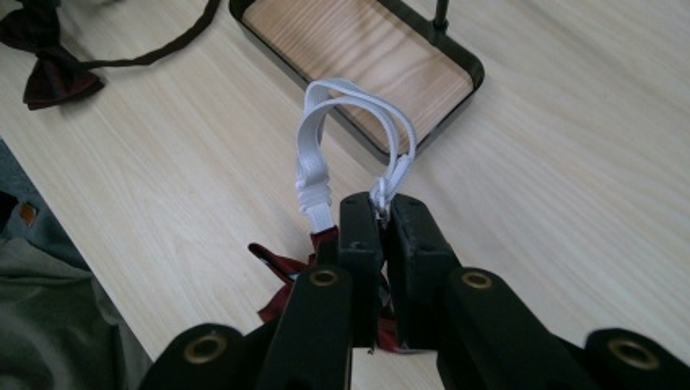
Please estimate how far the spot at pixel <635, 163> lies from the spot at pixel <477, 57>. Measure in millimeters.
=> 138
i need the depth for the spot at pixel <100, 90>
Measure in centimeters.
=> 31.9
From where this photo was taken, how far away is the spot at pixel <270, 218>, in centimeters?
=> 27.6
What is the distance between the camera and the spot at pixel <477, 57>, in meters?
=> 0.260
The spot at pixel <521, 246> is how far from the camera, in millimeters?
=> 252
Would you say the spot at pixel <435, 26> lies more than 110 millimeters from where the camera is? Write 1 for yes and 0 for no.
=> 1
